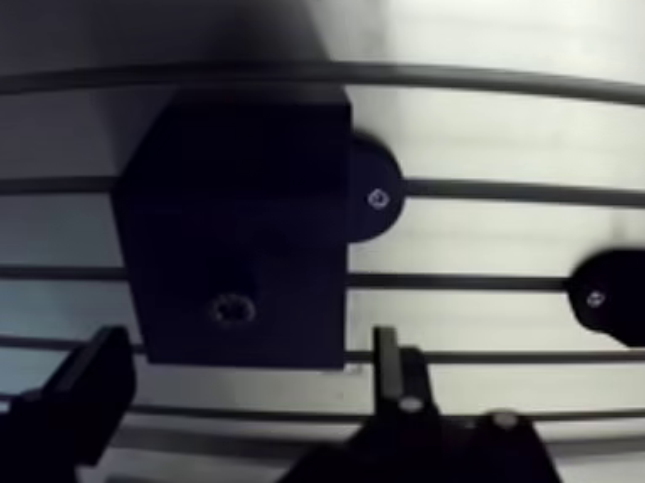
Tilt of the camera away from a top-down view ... 36 deg
